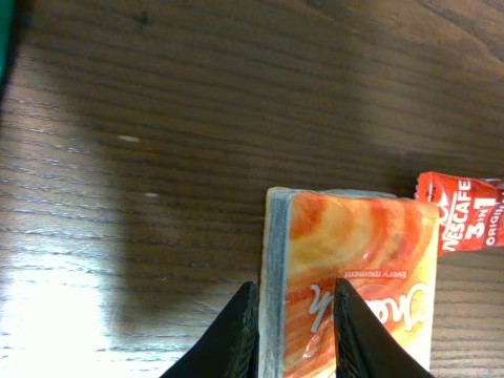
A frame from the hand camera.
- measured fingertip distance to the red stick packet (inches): 3.6
